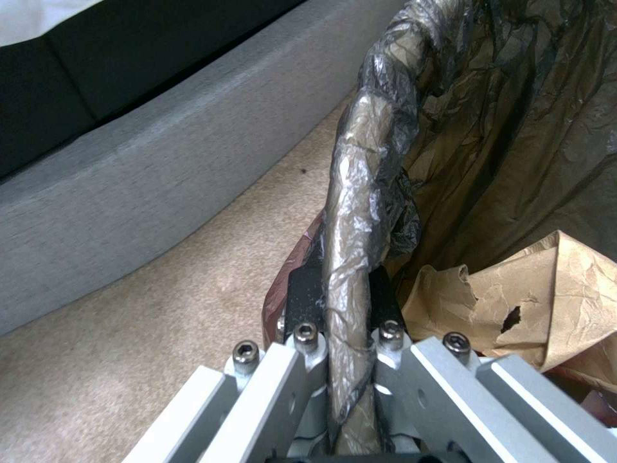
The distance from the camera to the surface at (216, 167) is 45 cm.
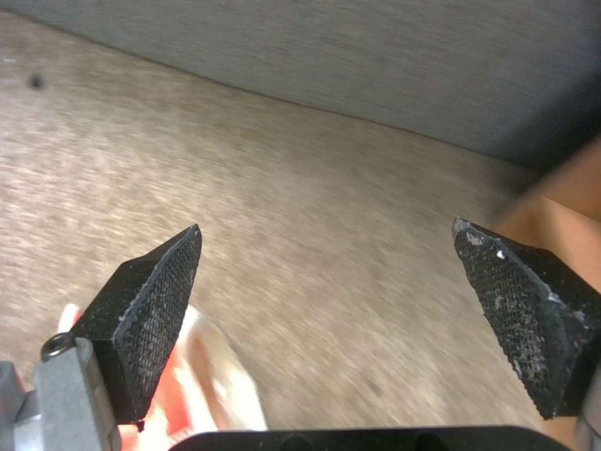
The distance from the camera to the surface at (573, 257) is 25 cm.
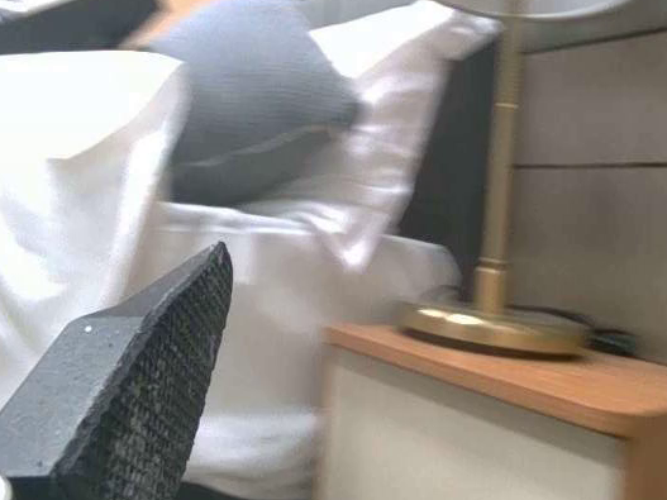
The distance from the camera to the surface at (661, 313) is 64 cm.
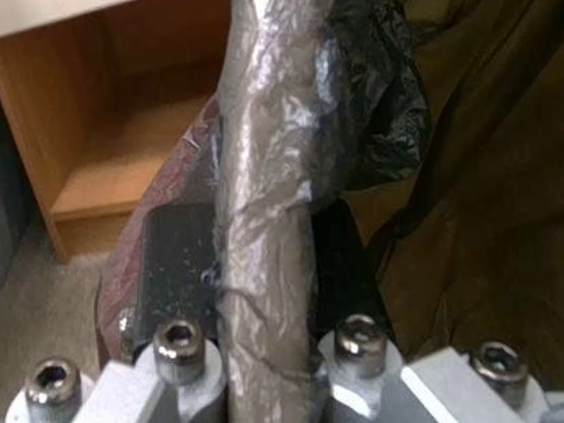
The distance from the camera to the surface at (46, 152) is 82 cm.
